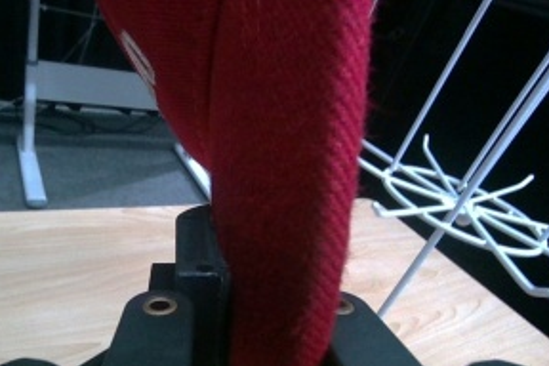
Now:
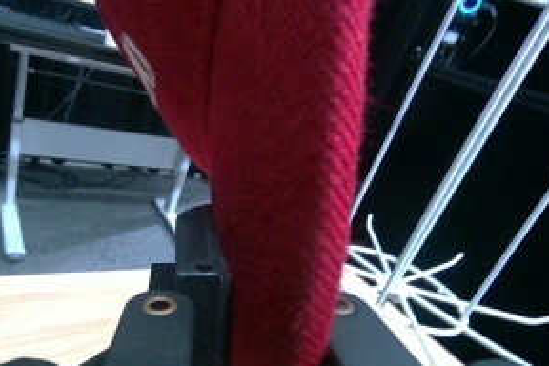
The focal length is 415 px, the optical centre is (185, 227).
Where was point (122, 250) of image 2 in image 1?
[143, 197]
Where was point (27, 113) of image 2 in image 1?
[42, 54]
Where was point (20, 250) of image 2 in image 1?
[41, 197]
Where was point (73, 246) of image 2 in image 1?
[93, 193]
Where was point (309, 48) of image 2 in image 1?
on the gripper
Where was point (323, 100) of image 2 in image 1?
on the gripper
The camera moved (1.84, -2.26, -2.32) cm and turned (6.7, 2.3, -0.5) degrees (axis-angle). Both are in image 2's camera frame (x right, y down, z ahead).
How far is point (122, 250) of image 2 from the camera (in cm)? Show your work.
Match in image 1: (143, 197)
Lens distortion: small
With the camera's turn undone = (143, 197) rotated by (-6.7, -2.3, 0.5) degrees = (126, 245)
Disparity in y = 245 - 250 = -5 px, too small to triangulate
Estimated depth: about 166.5 cm
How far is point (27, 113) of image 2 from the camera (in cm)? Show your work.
Match in image 1: (42, 54)
Lens distortion: small
With the camera's turn undone = (42, 54) rotated by (-6.7, -2.3, 0.5) degrees = (31, 105)
Disparity in y = 105 - 113 = -8 px, too small to triangulate
Estimated depth: about 175.7 cm
